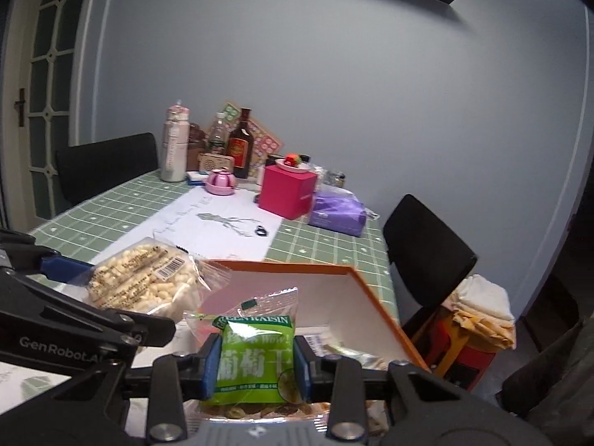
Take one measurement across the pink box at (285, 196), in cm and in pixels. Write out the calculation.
Physical size ≈ 12.1 cm
Edge pixels: (282, 216), (290, 172)
Size in the image = √((290 - 282)² + (216 - 172)²) = 45 px
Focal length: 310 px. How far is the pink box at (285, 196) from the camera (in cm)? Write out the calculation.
Depth = focal length × physical size / size in the image = 310 × 12.1 / 45 = 83.4 cm
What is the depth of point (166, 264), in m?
0.20
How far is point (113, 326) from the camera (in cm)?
11.9
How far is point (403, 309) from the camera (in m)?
1.08
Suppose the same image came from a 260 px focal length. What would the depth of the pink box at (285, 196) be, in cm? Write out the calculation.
Depth = focal length × physical size / size in the image = 260 × 12.1 / 45 = 69.9 cm
